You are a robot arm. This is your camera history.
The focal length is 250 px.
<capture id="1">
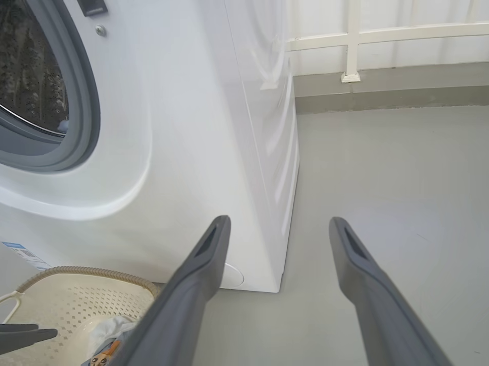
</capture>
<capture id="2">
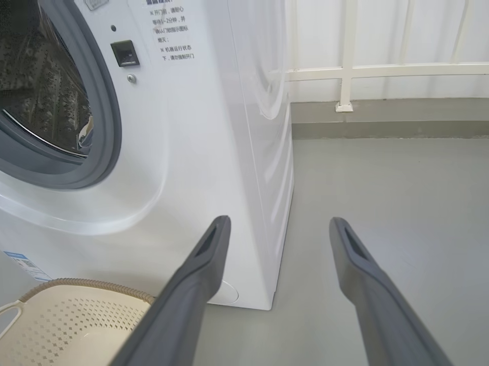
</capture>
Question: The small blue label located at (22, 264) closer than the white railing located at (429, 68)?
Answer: yes

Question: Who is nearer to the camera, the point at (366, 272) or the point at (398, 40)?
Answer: the point at (366, 272)

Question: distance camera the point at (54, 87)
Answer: 55.9cm

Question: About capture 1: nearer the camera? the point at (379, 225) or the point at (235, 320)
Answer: the point at (235, 320)

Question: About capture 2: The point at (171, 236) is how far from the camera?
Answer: 36.6cm

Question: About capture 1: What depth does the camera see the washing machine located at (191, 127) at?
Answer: 23.0cm

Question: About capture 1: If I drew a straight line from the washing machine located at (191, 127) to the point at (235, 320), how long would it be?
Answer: 34.8cm

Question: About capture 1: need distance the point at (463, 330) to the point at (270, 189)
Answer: 35.6cm

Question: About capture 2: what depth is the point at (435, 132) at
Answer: 84.6cm

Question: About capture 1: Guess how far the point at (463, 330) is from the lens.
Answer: 32.0cm

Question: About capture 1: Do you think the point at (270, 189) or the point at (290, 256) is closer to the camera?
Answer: the point at (270, 189)

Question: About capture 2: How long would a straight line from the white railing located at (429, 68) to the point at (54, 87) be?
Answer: 112.2cm

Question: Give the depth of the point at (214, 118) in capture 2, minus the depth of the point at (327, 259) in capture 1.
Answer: -23.1cm

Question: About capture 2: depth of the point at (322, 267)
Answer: 51.9cm

